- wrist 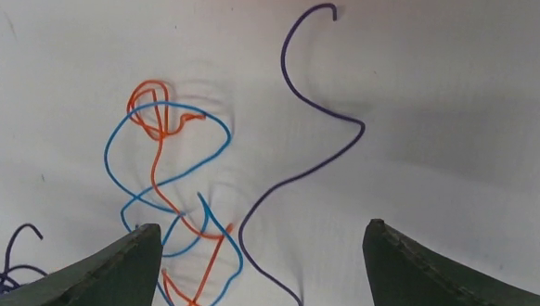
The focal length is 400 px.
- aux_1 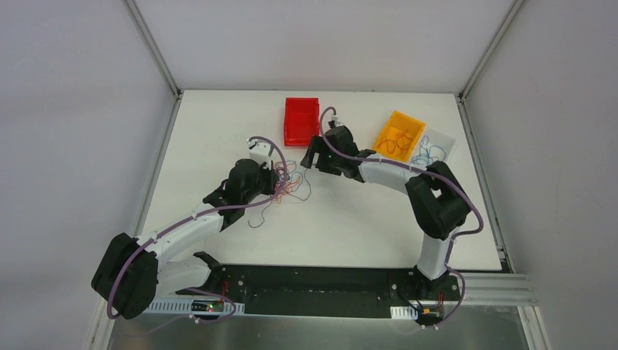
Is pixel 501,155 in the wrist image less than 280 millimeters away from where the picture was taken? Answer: Yes.
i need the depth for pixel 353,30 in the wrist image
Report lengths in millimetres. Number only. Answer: 177
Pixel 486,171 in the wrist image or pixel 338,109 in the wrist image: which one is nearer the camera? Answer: pixel 486,171 in the wrist image
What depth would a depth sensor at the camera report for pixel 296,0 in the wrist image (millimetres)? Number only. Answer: 190
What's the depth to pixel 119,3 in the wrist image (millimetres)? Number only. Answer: 249
